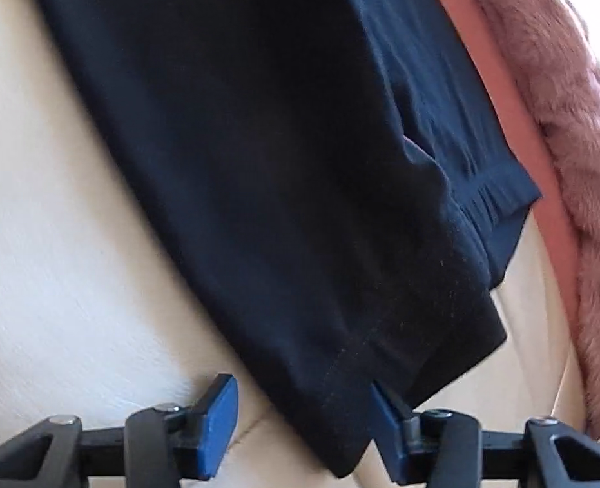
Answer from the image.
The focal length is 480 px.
> What's the camera depth reading for the pants at [247, 100]? [centimetres] Just the number.
19.1
> What is the depth value of the spot at [570, 272]? [centimetres] Just the number.
44.8
> What distance separates the spot at [590, 280] from the camera? [centimetres] Just the number.
44.9
> Could you work out the distance between the pants at [247, 100] and the spot at [590, 280]? [centimetres] Just the number.
42.9
> How far are the spot at [430, 357] and the spot at [475, 207] from each other? [centimetres] Just the number.
13.6
> Give me the depth of the spot at [475, 207]. [centimetres] Just the number.
30.8
> Say which is more distant from the camera: the spot at [131, 350] or the spot at [344, 256].
spot at [344, 256]
